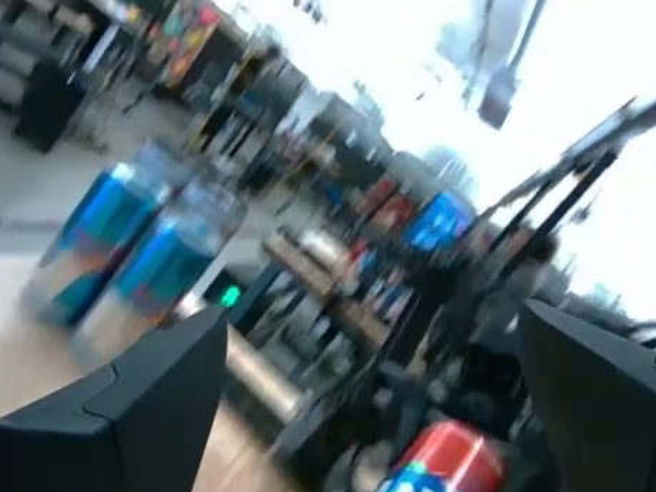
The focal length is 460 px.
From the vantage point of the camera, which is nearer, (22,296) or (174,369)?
(174,369)

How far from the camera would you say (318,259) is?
191.0cm

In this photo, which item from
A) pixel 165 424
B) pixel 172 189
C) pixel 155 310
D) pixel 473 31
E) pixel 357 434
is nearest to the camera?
pixel 165 424

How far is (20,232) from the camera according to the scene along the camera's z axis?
2.108 metres

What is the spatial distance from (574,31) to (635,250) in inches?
67.24

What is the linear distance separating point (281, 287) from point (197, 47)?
3.622 metres

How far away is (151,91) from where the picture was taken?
502.9 centimetres

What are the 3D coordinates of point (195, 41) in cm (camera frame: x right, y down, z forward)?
(-136.1, -209.9, 471.4)

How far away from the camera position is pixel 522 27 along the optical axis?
3.781 m

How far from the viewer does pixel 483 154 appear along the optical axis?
4.585 metres

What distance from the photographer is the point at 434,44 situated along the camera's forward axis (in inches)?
183.10

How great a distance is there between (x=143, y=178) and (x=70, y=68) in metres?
3.193

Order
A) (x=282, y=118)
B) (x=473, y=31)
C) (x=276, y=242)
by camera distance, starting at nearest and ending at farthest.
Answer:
1. (x=276, y=242)
2. (x=473, y=31)
3. (x=282, y=118)

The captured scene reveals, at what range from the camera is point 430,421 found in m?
0.374

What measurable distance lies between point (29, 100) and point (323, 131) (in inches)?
109.64

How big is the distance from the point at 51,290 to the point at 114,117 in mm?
4655

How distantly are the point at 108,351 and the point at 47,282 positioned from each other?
0.073 meters

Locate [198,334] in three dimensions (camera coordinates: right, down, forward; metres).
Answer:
(-0.025, 0.017, 0.087)

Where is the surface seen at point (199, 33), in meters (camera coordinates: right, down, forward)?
(-1.313, -2.180, 4.699)

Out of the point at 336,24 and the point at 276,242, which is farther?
the point at 336,24

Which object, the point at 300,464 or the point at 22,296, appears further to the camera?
the point at 300,464

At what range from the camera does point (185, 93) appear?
16.115 ft

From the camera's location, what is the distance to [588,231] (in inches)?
144.97
